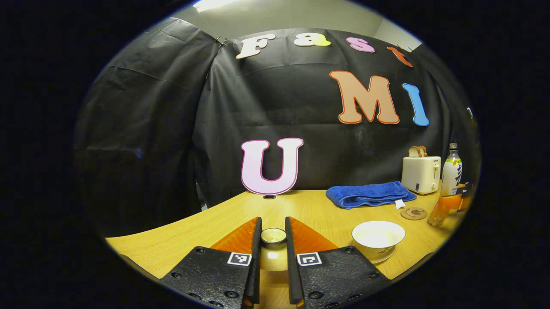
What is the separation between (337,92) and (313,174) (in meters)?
0.48

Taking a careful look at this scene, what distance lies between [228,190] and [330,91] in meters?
0.83

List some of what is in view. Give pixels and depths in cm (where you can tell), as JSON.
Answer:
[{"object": "coaster", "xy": [413, 213]}, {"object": "cup", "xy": [378, 235]}, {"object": "lid", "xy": [273, 237], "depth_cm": 9.9}]

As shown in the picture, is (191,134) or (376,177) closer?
(376,177)

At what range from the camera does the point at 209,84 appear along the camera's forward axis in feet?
2.67

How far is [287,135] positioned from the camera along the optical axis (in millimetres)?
662

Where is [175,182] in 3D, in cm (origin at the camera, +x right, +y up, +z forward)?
(-60.2, -17.7, 64.5)

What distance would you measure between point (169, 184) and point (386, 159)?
1.16 m

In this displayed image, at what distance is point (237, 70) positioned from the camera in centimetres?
77.7

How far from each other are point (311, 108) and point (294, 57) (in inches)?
16.50

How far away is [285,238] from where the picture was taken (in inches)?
3.78

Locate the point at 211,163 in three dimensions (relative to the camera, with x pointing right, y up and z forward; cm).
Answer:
(-39.3, -5.0, 75.8)

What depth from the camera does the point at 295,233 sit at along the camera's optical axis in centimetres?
10.2

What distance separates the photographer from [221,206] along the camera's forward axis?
413 millimetres

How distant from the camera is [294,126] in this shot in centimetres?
64.9

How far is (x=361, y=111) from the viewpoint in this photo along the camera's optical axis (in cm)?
52.7

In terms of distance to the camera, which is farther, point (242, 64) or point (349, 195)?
point (242, 64)

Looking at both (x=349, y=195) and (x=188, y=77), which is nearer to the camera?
(x=349, y=195)
